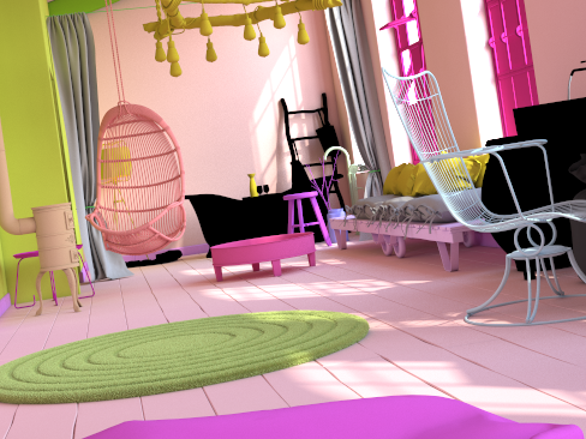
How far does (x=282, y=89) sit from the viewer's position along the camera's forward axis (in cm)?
1316

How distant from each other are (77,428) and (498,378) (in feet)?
4.94

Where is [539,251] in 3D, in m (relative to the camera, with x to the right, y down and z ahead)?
(1.12, 0.14, 4.88)

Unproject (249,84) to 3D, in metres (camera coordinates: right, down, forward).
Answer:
(-0.54, -1.67, 13.09)

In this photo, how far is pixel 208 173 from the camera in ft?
42.7

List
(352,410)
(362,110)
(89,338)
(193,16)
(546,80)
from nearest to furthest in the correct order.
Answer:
(352,410) → (89,338) → (546,80) → (362,110) → (193,16)

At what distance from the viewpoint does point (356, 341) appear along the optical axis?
486cm

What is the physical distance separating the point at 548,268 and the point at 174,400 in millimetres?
3161

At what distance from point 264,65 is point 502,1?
5.29 metres

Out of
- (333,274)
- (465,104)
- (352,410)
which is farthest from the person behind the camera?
(465,104)

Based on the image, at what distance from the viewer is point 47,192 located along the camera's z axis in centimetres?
950

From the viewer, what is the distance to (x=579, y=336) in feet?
14.0

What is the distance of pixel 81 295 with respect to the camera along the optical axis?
942 centimetres

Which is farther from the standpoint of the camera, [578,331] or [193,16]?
[193,16]

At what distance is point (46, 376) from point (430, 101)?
625 centimetres

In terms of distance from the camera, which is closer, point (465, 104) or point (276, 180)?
point (465, 104)

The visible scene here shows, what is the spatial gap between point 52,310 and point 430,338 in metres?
4.52

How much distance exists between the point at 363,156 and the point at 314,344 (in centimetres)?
693

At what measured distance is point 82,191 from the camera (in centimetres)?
1078

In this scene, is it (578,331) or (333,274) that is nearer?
(578,331)

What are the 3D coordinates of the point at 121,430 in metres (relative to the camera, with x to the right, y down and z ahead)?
(-0.22, 0.27, 1.38)

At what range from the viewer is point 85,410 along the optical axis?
13.7 feet

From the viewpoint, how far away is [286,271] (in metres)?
8.94
